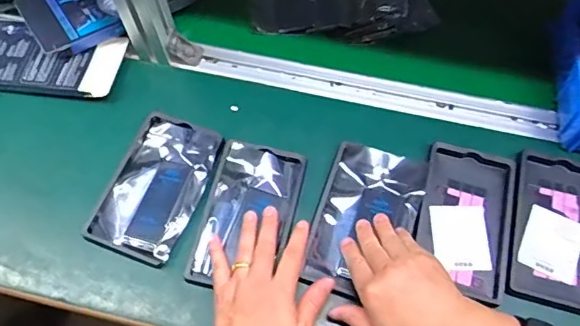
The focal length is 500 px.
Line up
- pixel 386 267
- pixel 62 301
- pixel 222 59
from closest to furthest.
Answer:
pixel 386 267
pixel 62 301
pixel 222 59

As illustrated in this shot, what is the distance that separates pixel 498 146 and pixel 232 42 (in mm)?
348

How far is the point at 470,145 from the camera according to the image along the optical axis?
0.551 meters

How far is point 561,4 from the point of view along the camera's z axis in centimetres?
53.9

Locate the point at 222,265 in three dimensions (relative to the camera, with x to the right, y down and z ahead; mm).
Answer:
(-66, 100, 485)

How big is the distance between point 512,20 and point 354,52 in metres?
0.190

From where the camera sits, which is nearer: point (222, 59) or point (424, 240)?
point (424, 240)

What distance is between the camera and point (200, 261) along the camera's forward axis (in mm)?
500

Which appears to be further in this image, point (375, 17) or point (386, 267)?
point (375, 17)

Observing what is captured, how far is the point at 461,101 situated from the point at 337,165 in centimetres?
17.7

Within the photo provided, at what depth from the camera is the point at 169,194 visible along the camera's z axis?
0.533 meters

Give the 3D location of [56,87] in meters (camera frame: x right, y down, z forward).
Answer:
(-0.267, -0.086, 0.571)

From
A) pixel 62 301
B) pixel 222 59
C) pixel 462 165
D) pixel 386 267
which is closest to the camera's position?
pixel 386 267

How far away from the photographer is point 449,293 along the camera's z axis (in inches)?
16.63

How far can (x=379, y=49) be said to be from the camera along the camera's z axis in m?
0.634

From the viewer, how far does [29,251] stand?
1.658 ft

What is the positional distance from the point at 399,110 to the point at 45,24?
1.396ft

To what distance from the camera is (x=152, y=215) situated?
523 mm

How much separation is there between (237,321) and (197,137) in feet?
0.698

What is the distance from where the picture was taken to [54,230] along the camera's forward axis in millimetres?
513

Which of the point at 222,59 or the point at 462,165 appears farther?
the point at 222,59

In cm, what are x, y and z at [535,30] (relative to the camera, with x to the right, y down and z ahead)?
(29.1, -15.7, 59.3)

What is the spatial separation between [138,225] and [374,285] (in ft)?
0.823
